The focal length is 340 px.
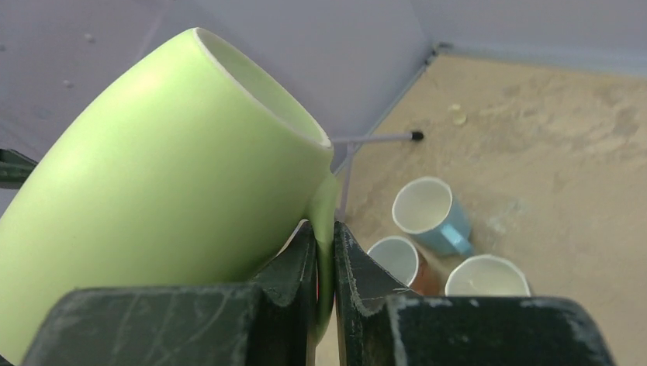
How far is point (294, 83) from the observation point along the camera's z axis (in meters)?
0.68

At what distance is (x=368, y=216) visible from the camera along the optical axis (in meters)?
0.63

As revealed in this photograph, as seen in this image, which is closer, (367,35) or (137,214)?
(137,214)

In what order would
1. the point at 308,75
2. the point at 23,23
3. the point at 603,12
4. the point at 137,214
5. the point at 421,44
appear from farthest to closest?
the point at 421,44, the point at 308,75, the point at 603,12, the point at 23,23, the point at 137,214

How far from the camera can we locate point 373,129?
2.541 feet

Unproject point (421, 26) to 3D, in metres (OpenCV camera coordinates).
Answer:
(0.227, -0.361, 0.776)

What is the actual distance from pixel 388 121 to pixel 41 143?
60.3 cm

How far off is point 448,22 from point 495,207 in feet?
1.43

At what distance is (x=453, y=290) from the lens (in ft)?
1.17

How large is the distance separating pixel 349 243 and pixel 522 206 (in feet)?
1.46

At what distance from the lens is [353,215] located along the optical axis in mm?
654

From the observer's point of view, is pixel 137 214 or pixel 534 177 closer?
pixel 137 214

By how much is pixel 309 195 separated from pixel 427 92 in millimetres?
671

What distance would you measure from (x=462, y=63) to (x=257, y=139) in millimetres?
717

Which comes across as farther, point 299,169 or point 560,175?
point 560,175

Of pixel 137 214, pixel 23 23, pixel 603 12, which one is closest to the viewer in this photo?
pixel 137 214

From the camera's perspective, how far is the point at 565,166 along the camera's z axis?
45.7 centimetres

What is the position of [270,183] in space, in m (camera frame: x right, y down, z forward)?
(-0.015, 0.000, 0.094)

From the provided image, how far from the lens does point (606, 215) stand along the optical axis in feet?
1.30

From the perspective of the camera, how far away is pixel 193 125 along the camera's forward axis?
8.5 centimetres

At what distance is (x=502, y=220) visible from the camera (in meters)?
0.47

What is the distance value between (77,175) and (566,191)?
524mm

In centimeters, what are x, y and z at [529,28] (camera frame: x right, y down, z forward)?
(35.4, -26.6, 57.0)
